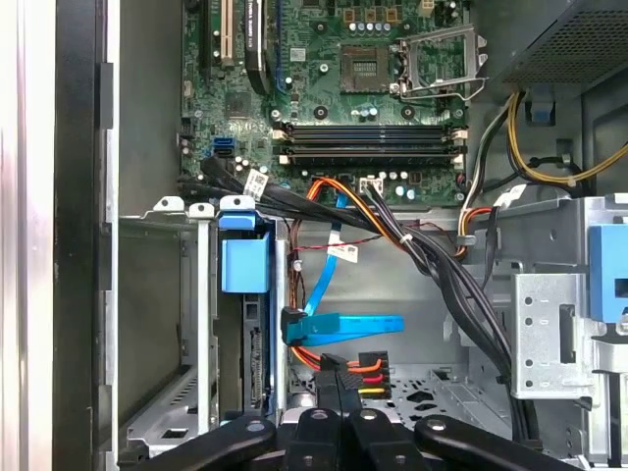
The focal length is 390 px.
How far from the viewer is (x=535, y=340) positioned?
0.614 feet

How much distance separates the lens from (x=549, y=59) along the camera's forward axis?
0.268 m

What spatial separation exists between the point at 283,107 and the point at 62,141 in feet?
0.642

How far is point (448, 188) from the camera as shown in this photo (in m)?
0.334

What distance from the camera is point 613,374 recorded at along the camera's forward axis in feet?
0.609

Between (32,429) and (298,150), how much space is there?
0.245m

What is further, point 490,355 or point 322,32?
point 322,32

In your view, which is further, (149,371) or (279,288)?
(149,371)

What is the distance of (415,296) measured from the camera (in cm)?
35.0

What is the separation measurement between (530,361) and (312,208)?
15.7cm

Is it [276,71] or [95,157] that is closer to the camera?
[95,157]

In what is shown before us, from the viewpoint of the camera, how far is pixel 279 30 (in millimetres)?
334

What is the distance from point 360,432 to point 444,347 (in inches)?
10.48

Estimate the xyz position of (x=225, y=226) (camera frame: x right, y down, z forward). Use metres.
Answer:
(-0.042, -0.007, 0.189)

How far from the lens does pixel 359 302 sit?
0.350 metres

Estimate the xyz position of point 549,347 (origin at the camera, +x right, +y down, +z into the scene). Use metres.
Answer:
(0.115, 0.052, 0.187)

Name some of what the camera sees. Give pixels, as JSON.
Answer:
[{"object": "multicoloured disk wire", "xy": [363, 368]}]

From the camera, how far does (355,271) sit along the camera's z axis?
351 millimetres
